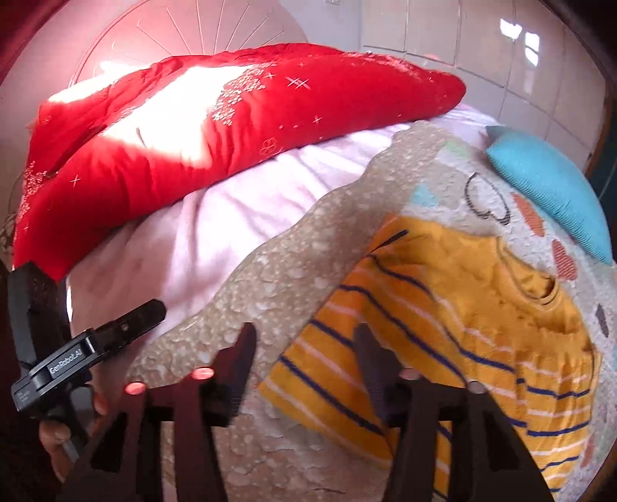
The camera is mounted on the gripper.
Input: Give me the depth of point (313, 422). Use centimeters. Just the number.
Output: 14.8
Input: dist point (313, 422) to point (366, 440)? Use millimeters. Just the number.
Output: 42
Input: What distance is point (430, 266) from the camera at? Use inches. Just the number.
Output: 8.6
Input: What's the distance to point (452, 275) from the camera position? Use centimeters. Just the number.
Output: 21.0
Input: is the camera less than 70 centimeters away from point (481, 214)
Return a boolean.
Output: True
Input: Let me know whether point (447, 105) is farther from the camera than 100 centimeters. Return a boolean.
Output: False
